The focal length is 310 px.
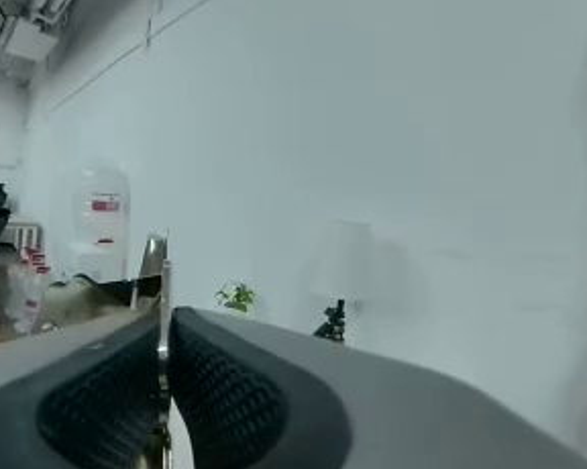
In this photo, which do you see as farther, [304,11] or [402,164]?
[304,11]

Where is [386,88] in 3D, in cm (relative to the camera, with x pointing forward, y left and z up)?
(83.2, -27.9, 38.8)

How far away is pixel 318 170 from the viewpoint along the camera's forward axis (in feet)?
3.166

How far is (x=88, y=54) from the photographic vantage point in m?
2.015

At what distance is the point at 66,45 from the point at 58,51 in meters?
0.420

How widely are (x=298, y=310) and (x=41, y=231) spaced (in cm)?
331.3

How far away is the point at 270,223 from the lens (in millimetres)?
1071

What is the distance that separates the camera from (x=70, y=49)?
2325mm

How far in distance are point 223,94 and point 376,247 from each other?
82.6cm

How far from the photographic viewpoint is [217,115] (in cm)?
118.5

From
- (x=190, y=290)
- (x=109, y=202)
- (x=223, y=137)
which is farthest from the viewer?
(x=109, y=202)

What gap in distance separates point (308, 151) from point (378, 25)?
43.9 centimetres

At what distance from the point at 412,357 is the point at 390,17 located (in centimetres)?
92.4

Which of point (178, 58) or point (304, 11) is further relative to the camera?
point (178, 58)

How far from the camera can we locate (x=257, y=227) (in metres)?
1.100

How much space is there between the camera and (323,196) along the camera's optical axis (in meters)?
0.964

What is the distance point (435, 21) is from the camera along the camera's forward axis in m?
0.733

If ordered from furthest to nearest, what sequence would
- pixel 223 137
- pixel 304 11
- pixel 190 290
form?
1. pixel 190 290
2. pixel 223 137
3. pixel 304 11

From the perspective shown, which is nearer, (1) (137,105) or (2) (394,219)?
(2) (394,219)

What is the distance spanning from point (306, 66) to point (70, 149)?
2434mm

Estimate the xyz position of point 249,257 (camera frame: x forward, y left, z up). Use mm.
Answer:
(1125, 152, -86)

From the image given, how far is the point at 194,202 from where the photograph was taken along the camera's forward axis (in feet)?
4.191

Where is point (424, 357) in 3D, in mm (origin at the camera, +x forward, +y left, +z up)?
(834, -347, -320)
